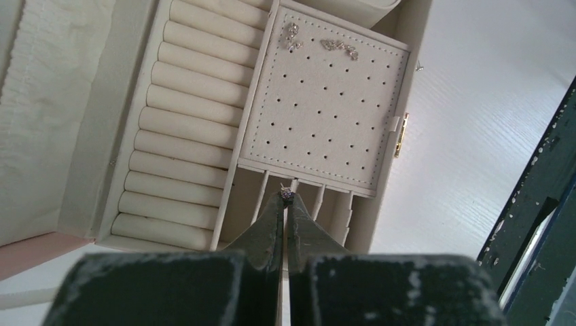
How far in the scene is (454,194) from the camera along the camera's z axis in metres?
0.310

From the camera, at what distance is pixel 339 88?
7.79 inches

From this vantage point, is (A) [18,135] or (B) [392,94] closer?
(A) [18,135]

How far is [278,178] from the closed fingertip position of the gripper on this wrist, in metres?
0.047

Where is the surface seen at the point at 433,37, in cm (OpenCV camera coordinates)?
(14.7, -12.9, 29.7)

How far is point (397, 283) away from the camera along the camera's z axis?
0.031 m

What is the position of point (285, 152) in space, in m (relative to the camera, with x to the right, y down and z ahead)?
(-0.003, -0.008, 0.192)

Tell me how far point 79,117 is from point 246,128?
0.092 metres

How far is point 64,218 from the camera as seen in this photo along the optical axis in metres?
0.159

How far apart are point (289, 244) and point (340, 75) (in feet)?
0.474

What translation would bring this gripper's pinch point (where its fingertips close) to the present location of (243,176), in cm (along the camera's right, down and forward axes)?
(-2.8, -1.0, 4.0)

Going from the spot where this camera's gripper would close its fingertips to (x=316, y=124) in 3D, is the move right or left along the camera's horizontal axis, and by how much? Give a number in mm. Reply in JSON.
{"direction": "right", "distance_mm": 19}

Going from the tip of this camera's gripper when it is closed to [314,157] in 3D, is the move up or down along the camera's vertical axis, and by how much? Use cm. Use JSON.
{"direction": "up", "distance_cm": 2.2}

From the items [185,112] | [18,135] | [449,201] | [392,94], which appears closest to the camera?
[18,135]

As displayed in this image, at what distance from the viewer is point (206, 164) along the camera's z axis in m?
0.189

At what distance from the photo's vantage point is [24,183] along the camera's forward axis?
0.132 meters

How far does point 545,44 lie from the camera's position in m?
0.328

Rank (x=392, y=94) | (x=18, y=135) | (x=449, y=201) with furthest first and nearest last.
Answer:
(x=449, y=201)
(x=392, y=94)
(x=18, y=135)

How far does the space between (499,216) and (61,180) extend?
398mm

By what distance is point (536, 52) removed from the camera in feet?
1.070

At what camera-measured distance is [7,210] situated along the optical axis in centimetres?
12.8

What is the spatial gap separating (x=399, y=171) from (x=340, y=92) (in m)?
0.135

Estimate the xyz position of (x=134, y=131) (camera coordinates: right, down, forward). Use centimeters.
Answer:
(-9.4, -2.0, 17.5)

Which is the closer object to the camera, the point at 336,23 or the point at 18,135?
the point at 18,135

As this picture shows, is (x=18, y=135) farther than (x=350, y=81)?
No

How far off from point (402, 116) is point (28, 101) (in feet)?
0.665

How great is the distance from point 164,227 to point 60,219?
5.3 centimetres
